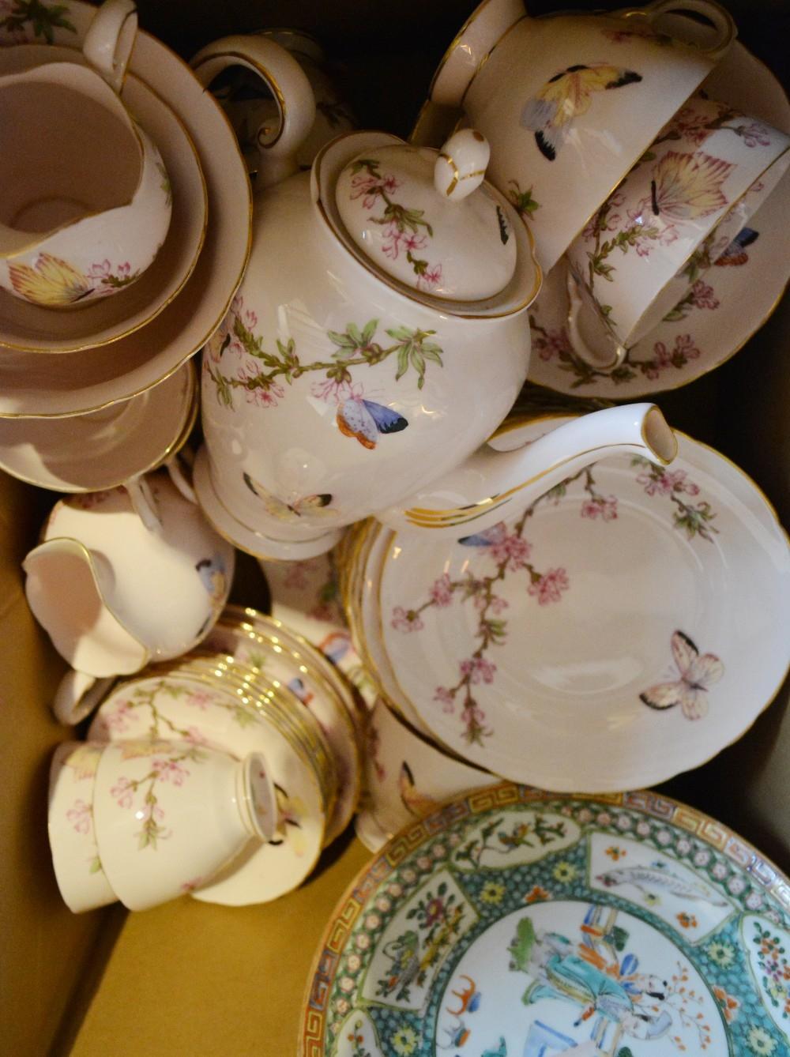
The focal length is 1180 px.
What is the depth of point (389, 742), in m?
0.524
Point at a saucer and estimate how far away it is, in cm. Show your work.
Pixel: (237, 739)
Edges: (144, 678), (306, 874)
Span in pixels = sqrt((306 - 144)^2 + (874 - 678)^2) = 254 px
Real span ≈ 10.9 cm
Depth = focal length * real span / span in pixels = 1180 * 10.9 / 254 = 50.6 cm
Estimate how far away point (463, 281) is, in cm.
33.8
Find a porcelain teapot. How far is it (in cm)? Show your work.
Pixel: (374, 341)
Edges: (281, 50), (404, 523)
Span in pixels = sqrt((404 - 281)^2 + (523 - 50)^2) = 489 px
Real span ≈ 14.5 cm
Depth = focal length * real span / span in pixels = 1180 * 14.5 / 489 = 35.0 cm
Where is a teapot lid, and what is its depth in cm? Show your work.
Pixel: (430, 216)
Edges: (352, 161), (511, 275)
Span in pixels = sqrt((511 - 352)^2 + (275 - 161)^2) = 196 px
Real span ≈ 5.6 cm
Depth = focal length * real span / span in pixels = 1180 * 5.6 / 196 = 33.7 cm
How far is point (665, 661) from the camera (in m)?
0.515
